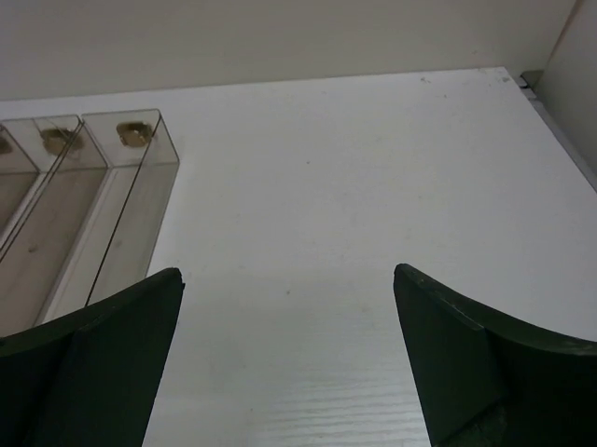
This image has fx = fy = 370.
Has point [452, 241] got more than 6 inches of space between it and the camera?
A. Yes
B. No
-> A
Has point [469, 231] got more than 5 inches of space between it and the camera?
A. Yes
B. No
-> A
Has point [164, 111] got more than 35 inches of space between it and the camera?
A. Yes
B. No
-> B
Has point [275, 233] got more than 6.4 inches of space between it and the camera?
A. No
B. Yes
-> B
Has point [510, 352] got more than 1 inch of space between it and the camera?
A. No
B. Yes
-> B
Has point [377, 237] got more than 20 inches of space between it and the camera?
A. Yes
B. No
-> B
